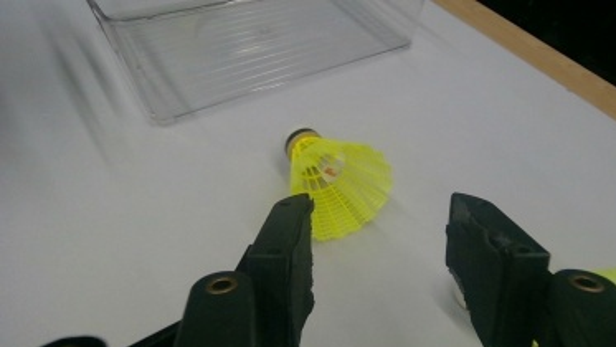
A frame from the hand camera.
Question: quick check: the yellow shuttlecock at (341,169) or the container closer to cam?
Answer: yellow shuttlecock

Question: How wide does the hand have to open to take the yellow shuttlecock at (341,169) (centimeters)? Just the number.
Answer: 6.2

